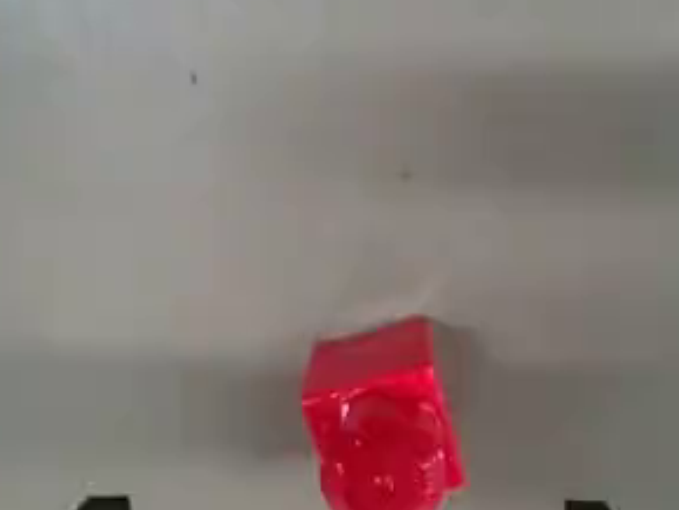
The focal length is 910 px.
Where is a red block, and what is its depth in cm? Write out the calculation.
Location: (373, 384)
Opposite edges: (315, 444), (448, 416)
Size in the image = sqrt((448 - 315)**2 + (444 - 416)**2) = 136 px
Actual size ~ 3.0 cm
Distance from the camera = focal length * actual size / size in the image = 910 * 3.0 / 136 = 20.1 cm
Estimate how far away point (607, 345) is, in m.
0.238
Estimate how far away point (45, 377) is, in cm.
23.7
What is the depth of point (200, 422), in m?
0.240
